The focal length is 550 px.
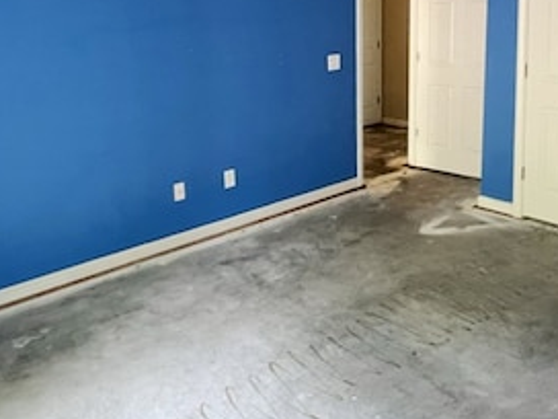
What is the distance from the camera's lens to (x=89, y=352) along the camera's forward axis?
2.69m

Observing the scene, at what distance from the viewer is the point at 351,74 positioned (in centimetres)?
439

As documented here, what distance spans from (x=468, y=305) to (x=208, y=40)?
85.9 inches

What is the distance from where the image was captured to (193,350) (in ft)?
8.74

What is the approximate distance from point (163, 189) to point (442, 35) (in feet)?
9.29

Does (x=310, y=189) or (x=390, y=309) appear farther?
(x=310, y=189)

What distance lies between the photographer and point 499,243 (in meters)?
3.63

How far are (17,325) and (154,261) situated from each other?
2.78 feet

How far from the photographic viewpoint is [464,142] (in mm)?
4844

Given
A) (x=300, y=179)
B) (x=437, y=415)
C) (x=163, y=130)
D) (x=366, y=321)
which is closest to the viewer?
(x=437, y=415)

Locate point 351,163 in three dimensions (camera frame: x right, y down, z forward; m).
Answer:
(0.62, -0.42, 4.64)

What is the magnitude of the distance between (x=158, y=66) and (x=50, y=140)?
760 mm

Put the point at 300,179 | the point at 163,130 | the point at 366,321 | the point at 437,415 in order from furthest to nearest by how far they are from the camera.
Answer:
the point at 300,179
the point at 163,130
the point at 366,321
the point at 437,415

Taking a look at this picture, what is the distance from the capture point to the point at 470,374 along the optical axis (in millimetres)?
2434

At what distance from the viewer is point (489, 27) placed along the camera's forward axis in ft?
12.4

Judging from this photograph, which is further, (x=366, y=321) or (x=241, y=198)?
(x=241, y=198)

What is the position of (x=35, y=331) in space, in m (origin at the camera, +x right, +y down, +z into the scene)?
(-1.17, 0.55, 2.87)

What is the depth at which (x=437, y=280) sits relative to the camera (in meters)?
3.19

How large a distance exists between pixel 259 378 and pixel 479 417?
853mm

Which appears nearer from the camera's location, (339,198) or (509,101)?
(509,101)

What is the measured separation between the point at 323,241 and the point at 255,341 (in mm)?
1190

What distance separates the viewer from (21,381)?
2523 millimetres

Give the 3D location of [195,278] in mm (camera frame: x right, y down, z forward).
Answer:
(-470, 358, 3314)
